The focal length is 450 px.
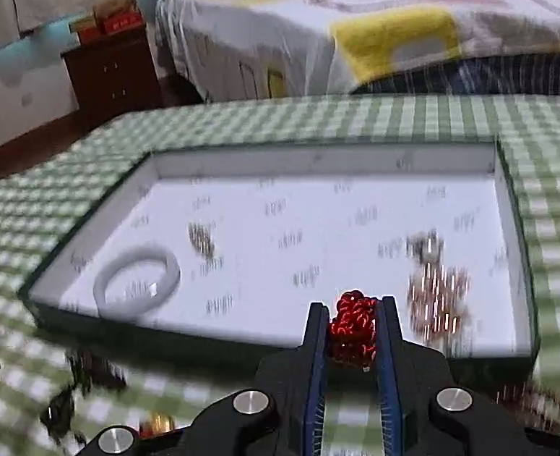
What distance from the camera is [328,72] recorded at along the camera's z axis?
1.956 ft

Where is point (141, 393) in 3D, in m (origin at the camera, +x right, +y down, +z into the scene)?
(-0.084, 0.096, 0.239)

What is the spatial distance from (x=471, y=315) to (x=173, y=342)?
6.56 inches

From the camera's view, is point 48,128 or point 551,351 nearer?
point 551,351

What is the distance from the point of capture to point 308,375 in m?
0.086

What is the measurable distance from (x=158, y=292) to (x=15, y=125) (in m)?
2.602

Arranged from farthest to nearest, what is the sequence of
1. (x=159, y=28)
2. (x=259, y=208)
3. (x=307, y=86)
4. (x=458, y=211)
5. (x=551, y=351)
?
(x=159, y=28)
(x=307, y=86)
(x=259, y=208)
(x=458, y=211)
(x=551, y=351)

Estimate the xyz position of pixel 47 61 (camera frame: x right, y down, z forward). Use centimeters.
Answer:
(-138.5, -91.5, 218.8)

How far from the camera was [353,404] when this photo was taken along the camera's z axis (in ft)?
0.679

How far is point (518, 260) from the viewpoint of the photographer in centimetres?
22.7

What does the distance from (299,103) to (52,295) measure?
41.8cm

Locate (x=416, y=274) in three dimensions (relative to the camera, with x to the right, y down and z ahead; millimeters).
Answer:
(85, 30, 267)

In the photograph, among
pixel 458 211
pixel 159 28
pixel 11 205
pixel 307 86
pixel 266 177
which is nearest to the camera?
pixel 458 211

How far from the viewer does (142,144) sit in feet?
1.953

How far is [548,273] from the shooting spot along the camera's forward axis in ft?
0.790

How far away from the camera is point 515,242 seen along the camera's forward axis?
23.8 cm

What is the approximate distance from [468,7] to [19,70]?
2.453m

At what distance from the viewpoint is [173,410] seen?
0.226m

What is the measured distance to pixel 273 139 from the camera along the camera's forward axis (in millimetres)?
517

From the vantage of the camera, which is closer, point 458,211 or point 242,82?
point 458,211

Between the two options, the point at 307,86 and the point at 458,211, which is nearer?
the point at 458,211

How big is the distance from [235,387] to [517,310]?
15.9 cm

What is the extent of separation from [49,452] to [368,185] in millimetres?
306
